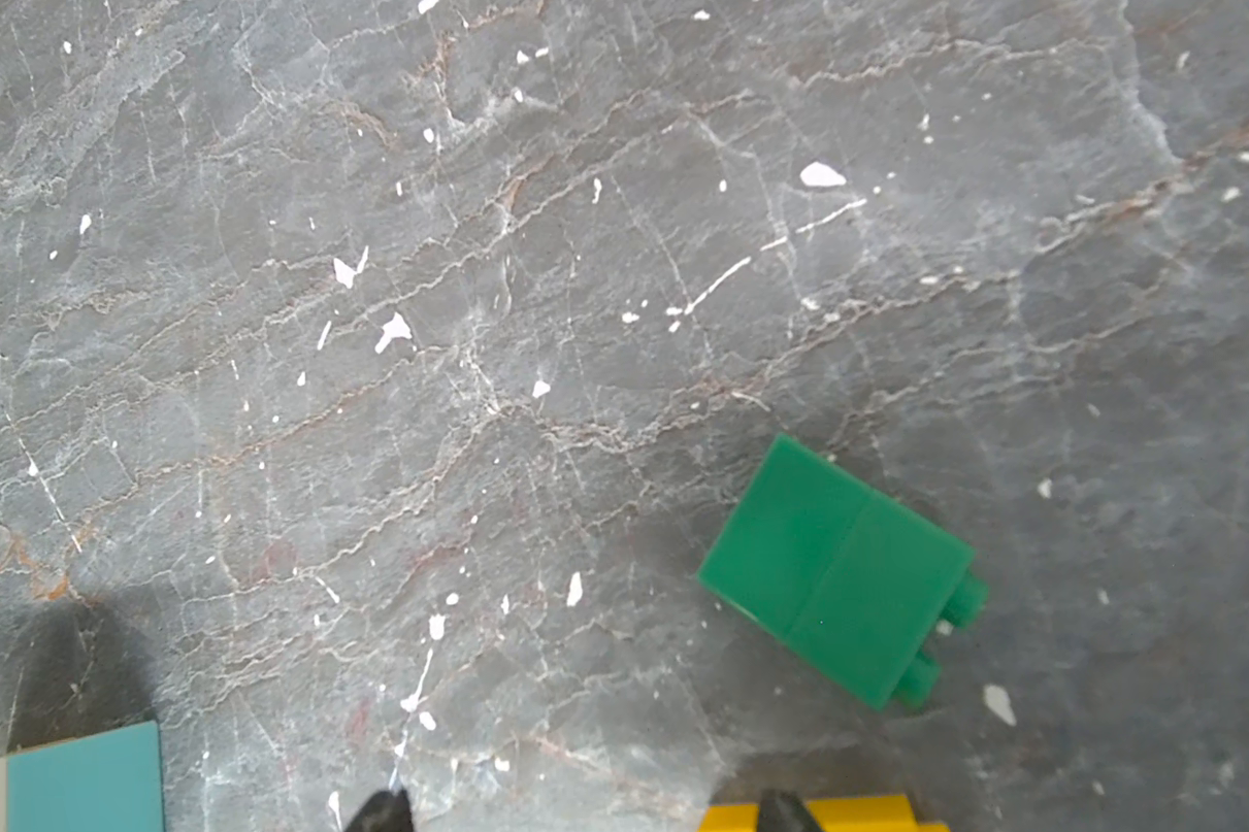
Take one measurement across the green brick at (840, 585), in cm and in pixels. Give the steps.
Actual span ≈ 3.1 cm
Edges: (799, 655), (892, 500)
Apparent span = √((892 - 799)² + (655 - 500)²) = 181 px
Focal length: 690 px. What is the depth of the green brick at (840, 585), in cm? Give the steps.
Depth = focal length · actual span / apparent span = 690 · 3.1 / 181 = 11.8 cm
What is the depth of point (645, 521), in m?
0.154
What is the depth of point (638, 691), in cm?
14.9
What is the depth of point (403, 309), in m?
0.184
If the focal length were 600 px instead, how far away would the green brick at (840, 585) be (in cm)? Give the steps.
Depth = focal length · actual span / apparent span = 600 · 3.1 / 181 = 10.3 cm
